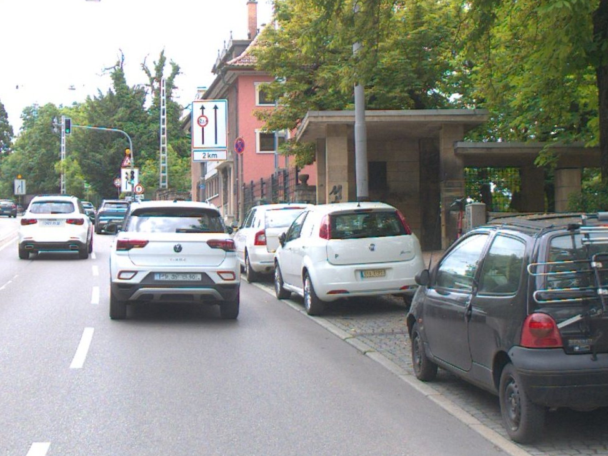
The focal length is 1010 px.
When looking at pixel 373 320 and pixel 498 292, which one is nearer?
pixel 498 292

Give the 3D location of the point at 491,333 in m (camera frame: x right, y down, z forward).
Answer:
(1.34, 0.72, 7.36)

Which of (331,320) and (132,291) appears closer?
(132,291)

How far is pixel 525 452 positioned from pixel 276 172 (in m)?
29.4

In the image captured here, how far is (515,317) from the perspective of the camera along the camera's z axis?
23.1 ft

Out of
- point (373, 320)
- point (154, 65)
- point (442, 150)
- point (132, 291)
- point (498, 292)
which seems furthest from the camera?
point (154, 65)

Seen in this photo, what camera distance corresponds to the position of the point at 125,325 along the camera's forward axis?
13.1m

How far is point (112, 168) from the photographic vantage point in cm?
7426

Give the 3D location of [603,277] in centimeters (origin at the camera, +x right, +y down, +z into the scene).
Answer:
(235, 37, 815)

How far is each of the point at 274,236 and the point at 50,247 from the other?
8.92 meters

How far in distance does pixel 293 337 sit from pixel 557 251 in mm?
5692

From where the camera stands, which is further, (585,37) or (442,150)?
(442,150)

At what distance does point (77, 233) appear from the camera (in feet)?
85.1

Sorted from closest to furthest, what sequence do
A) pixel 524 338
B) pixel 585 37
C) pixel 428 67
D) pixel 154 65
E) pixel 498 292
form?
pixel 524 338 < pixel 498 292 < pixel 585 37 < pixel 428 67 < pixel 154 65

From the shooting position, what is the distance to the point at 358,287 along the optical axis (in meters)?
13.8

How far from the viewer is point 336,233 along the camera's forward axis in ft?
46.0

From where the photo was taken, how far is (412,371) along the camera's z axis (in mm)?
9620

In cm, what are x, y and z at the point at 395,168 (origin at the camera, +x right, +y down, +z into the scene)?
(258, -160, 2861)

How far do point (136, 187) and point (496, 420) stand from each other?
5947 cm

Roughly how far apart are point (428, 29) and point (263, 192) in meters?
15.7

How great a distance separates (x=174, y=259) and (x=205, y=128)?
22.1 meters

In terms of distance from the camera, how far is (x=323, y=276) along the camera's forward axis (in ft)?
45.6

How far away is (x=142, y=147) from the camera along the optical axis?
75.3 metres
